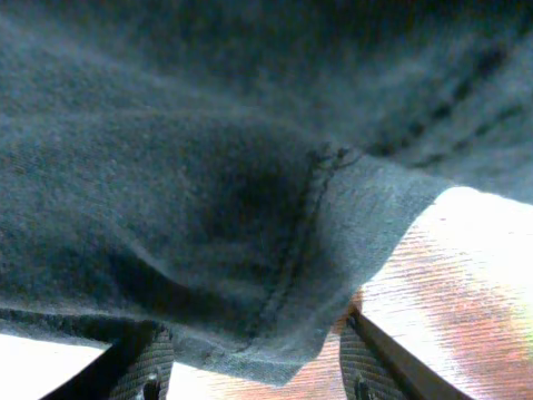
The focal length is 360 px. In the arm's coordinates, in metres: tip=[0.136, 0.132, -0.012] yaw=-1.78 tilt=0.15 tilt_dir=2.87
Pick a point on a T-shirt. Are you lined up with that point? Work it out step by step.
T-shirt: pixel (184, 155)
Where the gripper would land: (255, 330)
Gap right in the image ≈ -0.013 m
Gap up in the image ≈ 0.051 m
Image right, in the arm's axes = (cos(yaw), sin(yaw)) = (cos(-1.78), sin(-1.78)) = (-0.208, -0.978)
Image up, in the arm's axes = (-sin(yaw), cos(yaw)) = (0.978, -0.208)
Move = gap right × image right + gap up × image up = -0.013 × (-0.208, -0.978) + 0.051 × (0.978, -0.208) = (0.053, 0.002) m
Target = tip + move = (0.136, 0.132) + (0.053, 0.002) = (0.189, 0.134) m
Length of the move = √(0.053² + 0.002²) = 0.053 m
Lined up (within 0.02 m)? 0.053 ≥ 0.02, so no
